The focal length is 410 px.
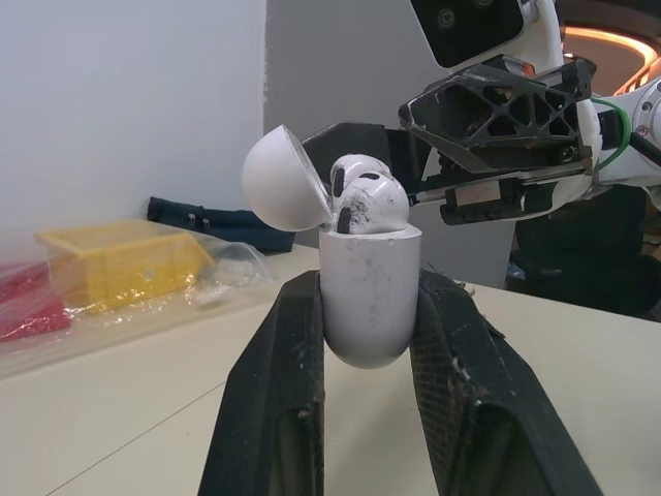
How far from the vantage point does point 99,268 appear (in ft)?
1.494

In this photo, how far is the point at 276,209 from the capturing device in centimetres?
8.6

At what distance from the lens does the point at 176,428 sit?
0.293 meters

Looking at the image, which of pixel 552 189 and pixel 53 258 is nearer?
pixel 552 189

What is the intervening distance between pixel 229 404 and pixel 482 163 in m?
0.084

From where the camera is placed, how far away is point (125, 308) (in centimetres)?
44.5

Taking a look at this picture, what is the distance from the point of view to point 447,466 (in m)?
0.066

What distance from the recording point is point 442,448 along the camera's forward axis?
0.225ft

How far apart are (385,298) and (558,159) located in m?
0.090

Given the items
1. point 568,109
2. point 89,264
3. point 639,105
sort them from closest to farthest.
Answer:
point 568,109 → point 639,105 → point 89,264

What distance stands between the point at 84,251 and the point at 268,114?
56.2cm

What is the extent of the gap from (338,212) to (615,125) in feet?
0.541

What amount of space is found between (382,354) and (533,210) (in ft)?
0.316

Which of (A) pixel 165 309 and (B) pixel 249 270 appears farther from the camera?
(B) pixel 249 270

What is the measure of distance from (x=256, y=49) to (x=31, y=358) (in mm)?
738

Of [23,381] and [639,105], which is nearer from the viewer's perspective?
[639,105]

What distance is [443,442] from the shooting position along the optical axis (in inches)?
2.67

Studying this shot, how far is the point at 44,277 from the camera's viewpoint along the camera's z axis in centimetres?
45.1

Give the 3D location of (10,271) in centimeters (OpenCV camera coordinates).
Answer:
(-35.1, 2.5, 43.6)

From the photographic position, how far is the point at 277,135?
0.087m

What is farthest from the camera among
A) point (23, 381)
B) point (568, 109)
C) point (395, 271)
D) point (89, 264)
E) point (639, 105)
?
point (89, 264)

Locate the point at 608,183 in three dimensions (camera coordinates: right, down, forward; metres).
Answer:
(0.161, -0.038, 0.233)

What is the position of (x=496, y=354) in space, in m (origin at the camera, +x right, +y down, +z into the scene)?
(0.026, 0.017, 0.065)
